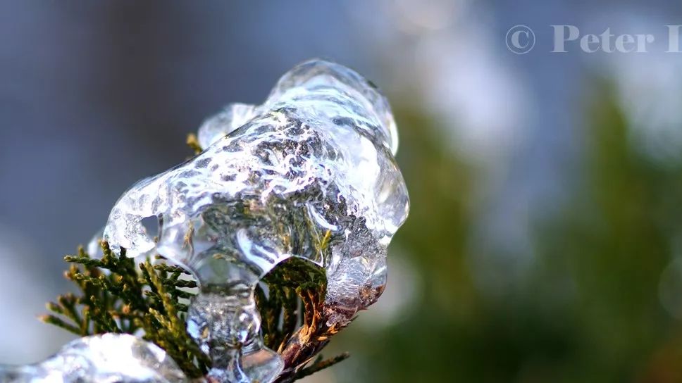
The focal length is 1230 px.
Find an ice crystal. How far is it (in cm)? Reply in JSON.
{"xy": [276, 208], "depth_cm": 18.5}
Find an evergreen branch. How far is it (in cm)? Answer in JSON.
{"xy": [289, 374], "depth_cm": 19.8}
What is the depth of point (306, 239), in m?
0.186
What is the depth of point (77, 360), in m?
0.175
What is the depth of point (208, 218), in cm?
18.1
